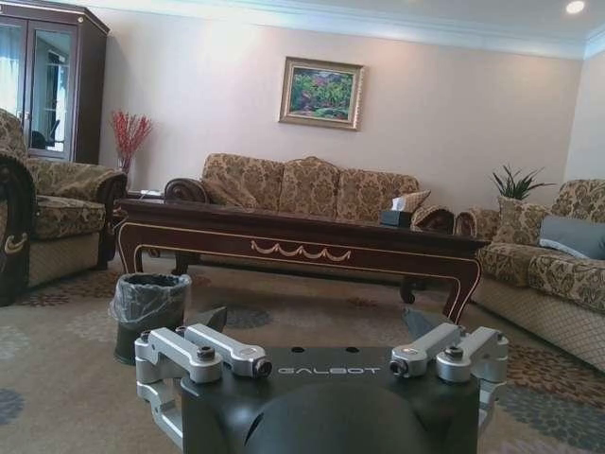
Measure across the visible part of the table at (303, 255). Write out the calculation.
Real span ≈ 161.5 cm
Endpoints: (119, 226), (478, 283)
Span in the image = √((478 − 119)² + (283 − 226)²) = 363 px
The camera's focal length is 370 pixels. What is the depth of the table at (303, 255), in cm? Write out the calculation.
Depth = focal length × real span ÷ span in the image = 370 × 161.5 ÷ 363 = 164.6 cm
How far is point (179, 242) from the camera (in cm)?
164.1
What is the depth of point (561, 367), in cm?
153.9
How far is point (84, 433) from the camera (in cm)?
83.3
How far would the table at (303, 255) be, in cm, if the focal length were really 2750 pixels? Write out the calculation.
Depth = focal length × real span ÷ span in the image = 2750 × 161.5 ÷ 363 = 1223.5 cm
